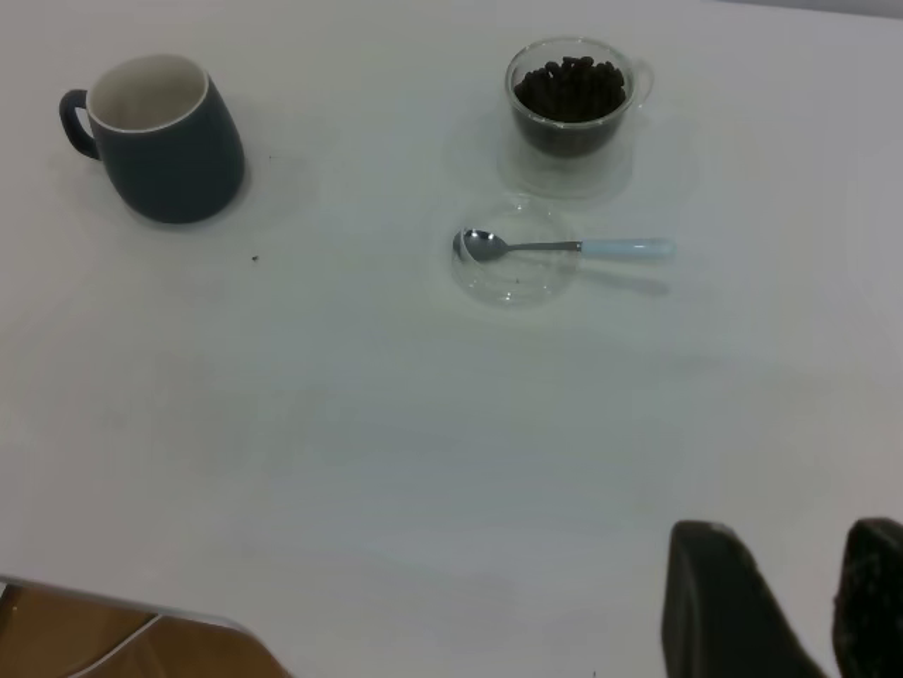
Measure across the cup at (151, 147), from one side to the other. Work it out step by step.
Real size: about 8.8 cm
Edge pixels: (107, 171), (225, 107)
Size in the image = sqrt((225 - 107)^2 + (171 - 107)^2) = 134 px
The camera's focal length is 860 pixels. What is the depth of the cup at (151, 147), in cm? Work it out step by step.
Distance from the camera = focal length * real size / size in the image = 860 * 8.8 / 134 = 56.5 cm
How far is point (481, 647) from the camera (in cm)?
45.0
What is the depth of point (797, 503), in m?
0.482
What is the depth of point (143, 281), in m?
0.581
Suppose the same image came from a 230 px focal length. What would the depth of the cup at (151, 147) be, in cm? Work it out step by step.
Distance from the camera = focal length * real size / size in the image = 230 * 8.8 / 134 = 15.1 cm
